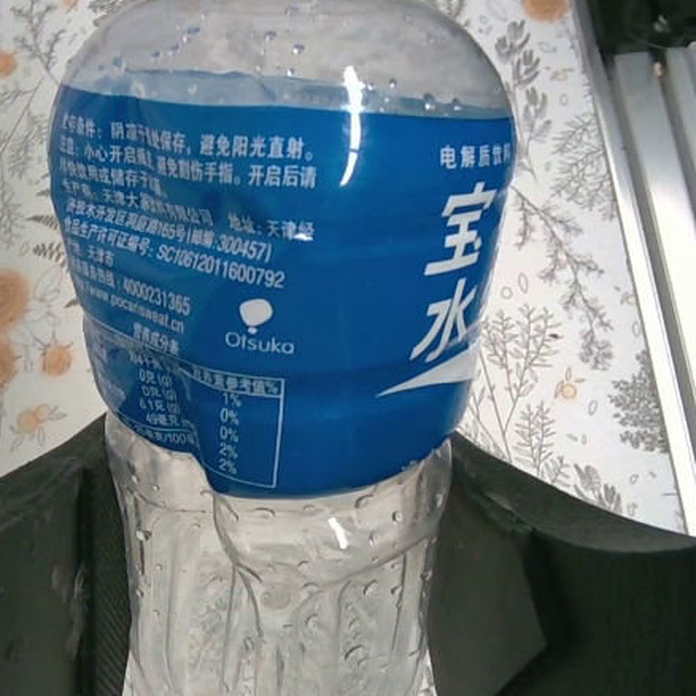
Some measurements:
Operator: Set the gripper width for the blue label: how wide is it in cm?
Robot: 5.2 cm
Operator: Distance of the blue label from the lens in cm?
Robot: 6.3 cm
